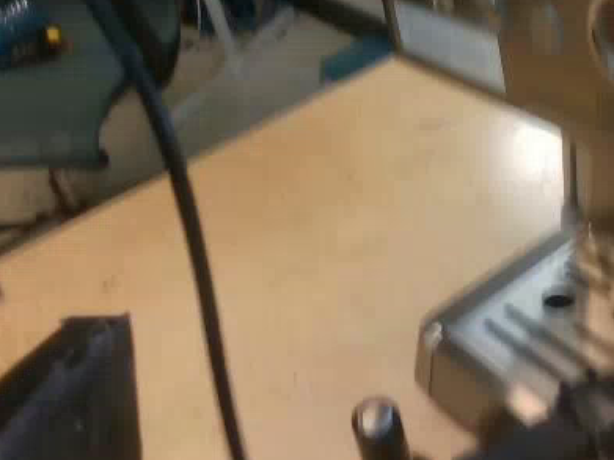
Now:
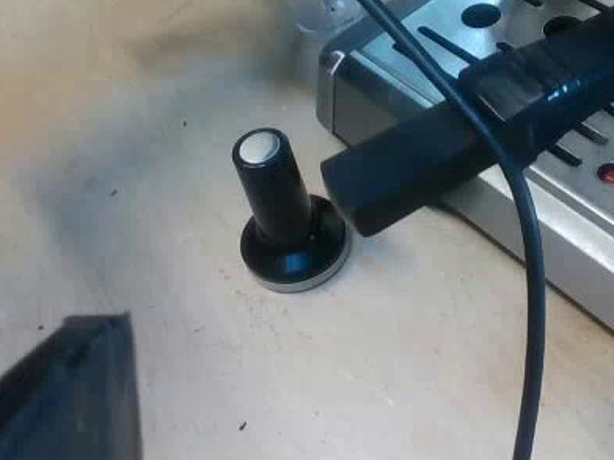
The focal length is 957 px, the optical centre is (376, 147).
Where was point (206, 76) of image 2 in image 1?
[312, 332]
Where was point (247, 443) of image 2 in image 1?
out of view
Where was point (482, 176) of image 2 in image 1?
hidden
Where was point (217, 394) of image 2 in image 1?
out of view
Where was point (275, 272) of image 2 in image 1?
out of view
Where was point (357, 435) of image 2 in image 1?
out of view
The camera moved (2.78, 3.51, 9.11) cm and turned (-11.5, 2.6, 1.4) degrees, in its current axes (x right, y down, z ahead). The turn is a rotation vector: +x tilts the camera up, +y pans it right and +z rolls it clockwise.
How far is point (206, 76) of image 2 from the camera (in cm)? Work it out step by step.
Same point in image 1: (312, 332)
Lens distortion: small
With the camera's turn undone = (312, 332) rotated by (11.5, -2.6, -1.4) degrees = (272, 140)
Shift in x = 272 − 206 = 66 px
Pixels from centre = 272 − 376 = -104 px
Depth = (focal length × move right − pixels from centre × move ahead) ÷ shift = (957 × 2.78 − (-104) × 9.11) ÷ 66 = (2660.46 − (-947.44)) ÷ 66 = 3607.9 ÷ 66 = 54.7 cm
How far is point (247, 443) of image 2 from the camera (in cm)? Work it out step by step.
Same point in image 1: out of view, so can't triangulate
Estimated depth ≈ 38.2 cm
